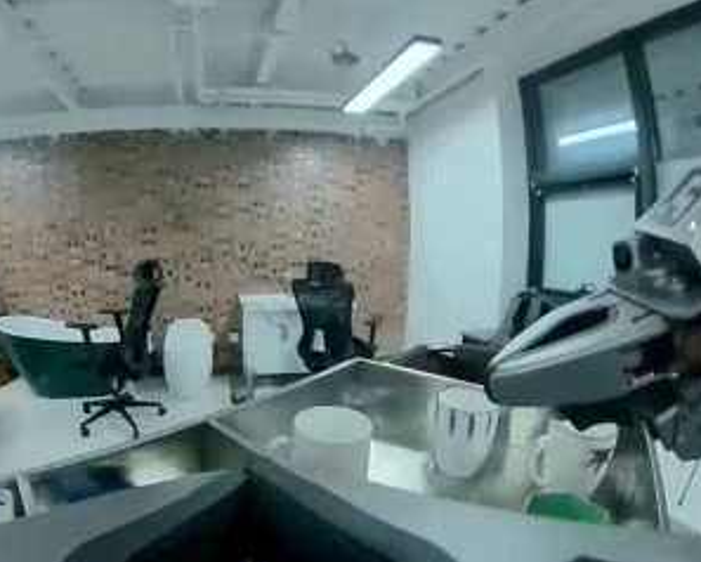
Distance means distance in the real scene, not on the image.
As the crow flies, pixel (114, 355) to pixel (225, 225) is 1.67 meters.
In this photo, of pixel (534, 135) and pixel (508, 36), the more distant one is pixel (534, 135).
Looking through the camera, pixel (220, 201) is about 3.18 meters away.
